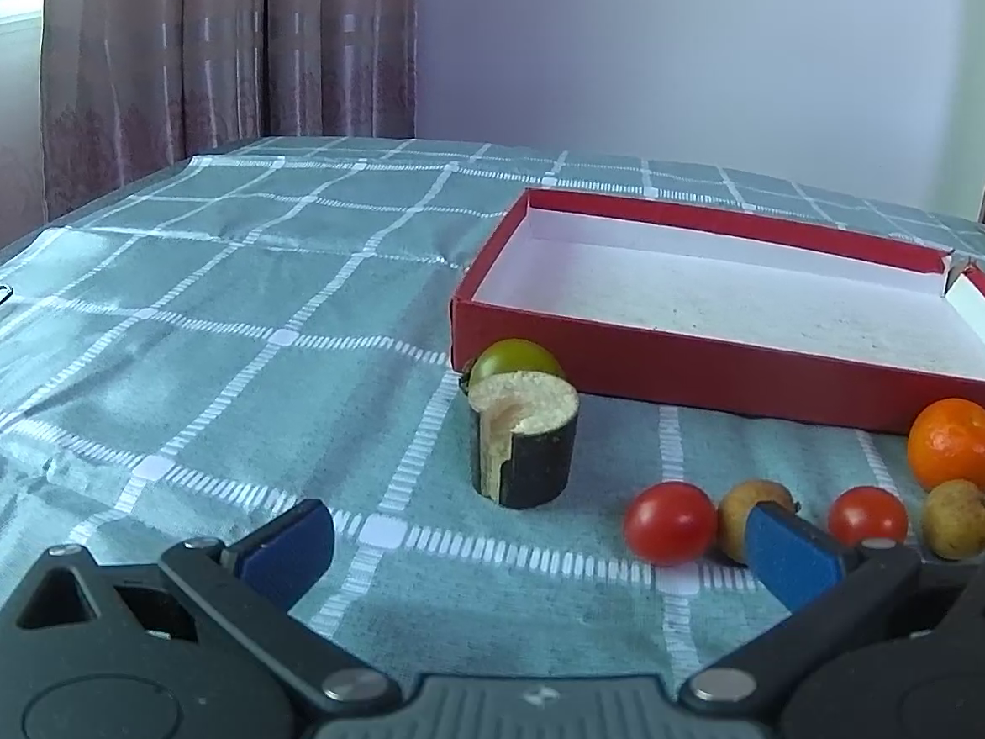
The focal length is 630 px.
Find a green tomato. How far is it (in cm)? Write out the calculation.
Position in the image: (513, 354)
Opposite edges: (472, 365), (553, 357)
Size in pixels = √((553 − 472)² + (365 − 357)²) = 81 px
Physical size ≈ 3.0 cm
Distance = focal length × physical size / size in pixels = 630 × 3.0 / 81 = 23.3 cm
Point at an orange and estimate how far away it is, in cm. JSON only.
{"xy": [957, 441], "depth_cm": 20.0}
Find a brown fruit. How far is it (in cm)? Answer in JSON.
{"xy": [957, 513], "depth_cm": 17.5}
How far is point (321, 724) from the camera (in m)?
0.054
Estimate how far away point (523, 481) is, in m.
0.193
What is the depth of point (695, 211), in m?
0.402
